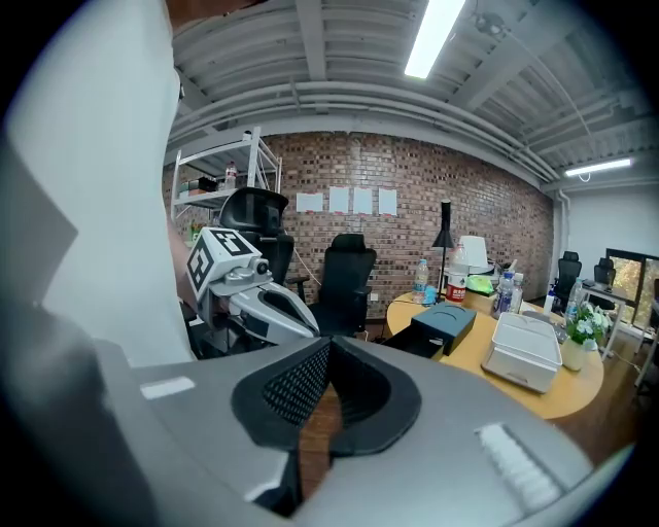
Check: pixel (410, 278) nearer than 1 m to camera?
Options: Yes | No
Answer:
No
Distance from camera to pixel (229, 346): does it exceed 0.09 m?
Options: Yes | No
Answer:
Yes
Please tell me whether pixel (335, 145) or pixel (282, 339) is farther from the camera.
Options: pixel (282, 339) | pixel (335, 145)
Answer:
pixel (335, 145)
